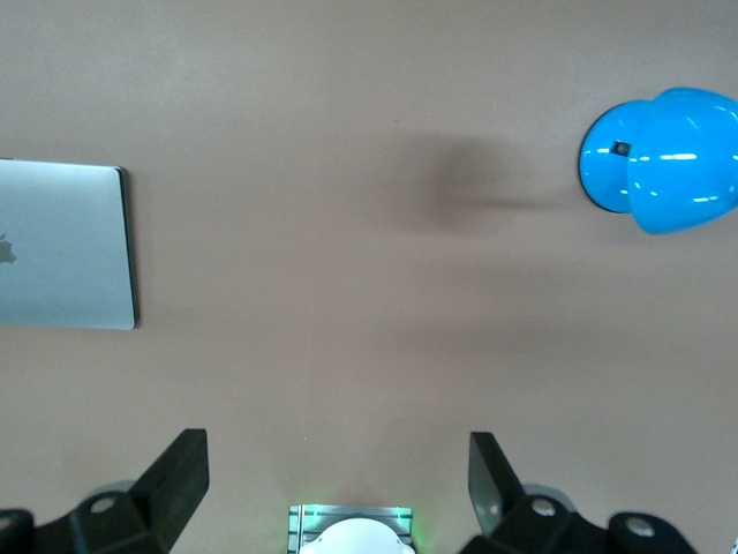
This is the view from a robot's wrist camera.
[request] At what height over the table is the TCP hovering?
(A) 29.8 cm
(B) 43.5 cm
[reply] B
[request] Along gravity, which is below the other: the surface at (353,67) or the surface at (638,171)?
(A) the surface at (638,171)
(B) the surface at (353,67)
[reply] B
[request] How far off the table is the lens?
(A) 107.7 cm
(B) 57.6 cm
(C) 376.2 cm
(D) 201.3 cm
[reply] B
